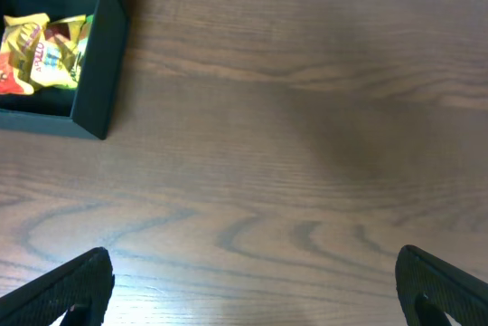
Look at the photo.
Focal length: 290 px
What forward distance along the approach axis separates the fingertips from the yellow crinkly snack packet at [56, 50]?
29.8 centimeters.
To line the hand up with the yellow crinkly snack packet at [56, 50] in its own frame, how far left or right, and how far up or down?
23.3 centimeters left, 4.8 centimeters up.
